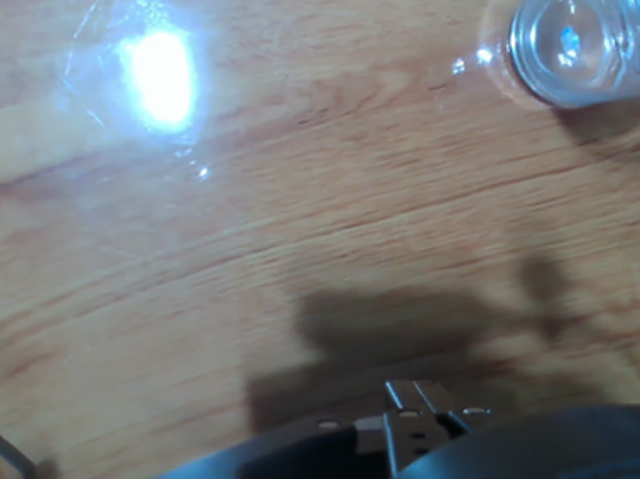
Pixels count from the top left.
Prompt: How far away does point 504,209 sit from the point where this was shot? Reply in plain English.
Response: Roughly 42.6 centimetres.

Prompt: What distance is point 313,248 from the camera at? Reply in plain English.
Response: 41.4 centimetres, roughly.

Prompt: So is point 97,248 further from the camera than 18 centimetres, would you say? (Y/N)
Response: Y

Prompt: distance from camera to point 453,86? Reply in plain English.
Response: Roughly 41.6 centimetres from the viewpoint.

Prompt: I'd like the distance from the camera to point 556,198. Reply in plain English.
Response: Around 42.9 centimetres.

